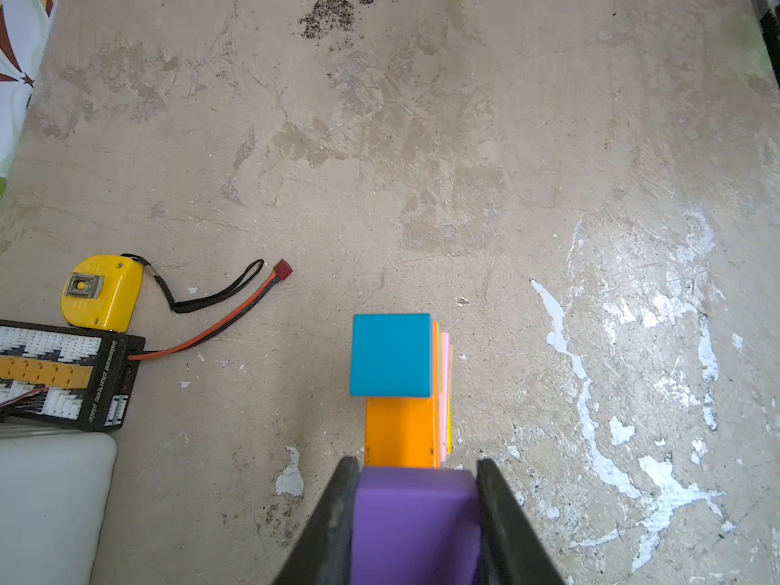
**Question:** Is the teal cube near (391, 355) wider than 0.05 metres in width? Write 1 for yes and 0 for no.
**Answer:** 0

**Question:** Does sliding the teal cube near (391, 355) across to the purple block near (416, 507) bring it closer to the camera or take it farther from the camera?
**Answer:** closer

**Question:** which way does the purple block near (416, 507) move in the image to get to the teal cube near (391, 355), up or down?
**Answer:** up

